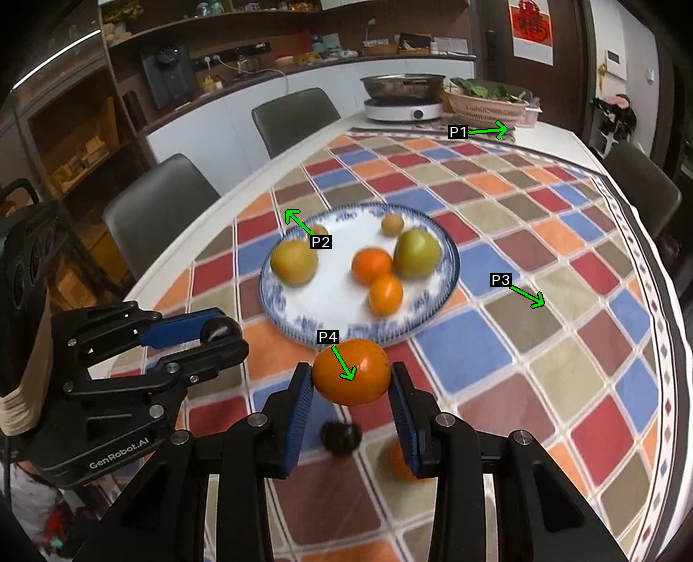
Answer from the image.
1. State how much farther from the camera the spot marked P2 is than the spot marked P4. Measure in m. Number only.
0.312
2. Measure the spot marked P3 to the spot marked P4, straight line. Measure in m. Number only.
0.230
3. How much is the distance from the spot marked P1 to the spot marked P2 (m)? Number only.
0.624
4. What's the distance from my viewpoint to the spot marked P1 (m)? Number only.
0.551
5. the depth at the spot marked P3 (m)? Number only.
0.221
